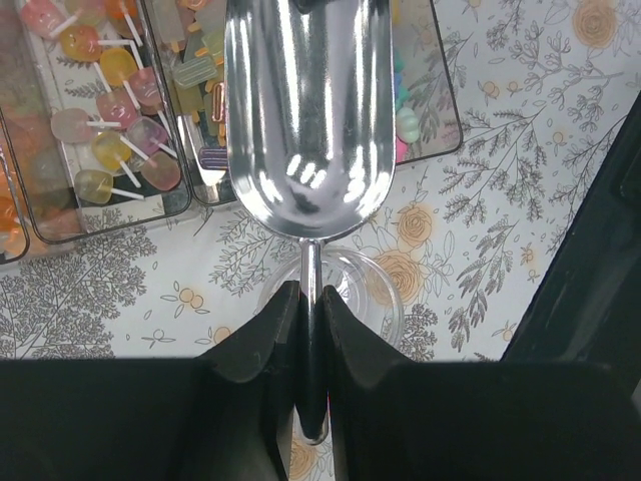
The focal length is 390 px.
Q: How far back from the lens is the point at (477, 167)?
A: 295 mm, roughly.
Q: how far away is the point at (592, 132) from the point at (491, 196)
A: About 104 mm.
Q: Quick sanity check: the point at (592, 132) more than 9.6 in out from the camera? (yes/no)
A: yes
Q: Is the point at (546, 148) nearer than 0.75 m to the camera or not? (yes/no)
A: yes
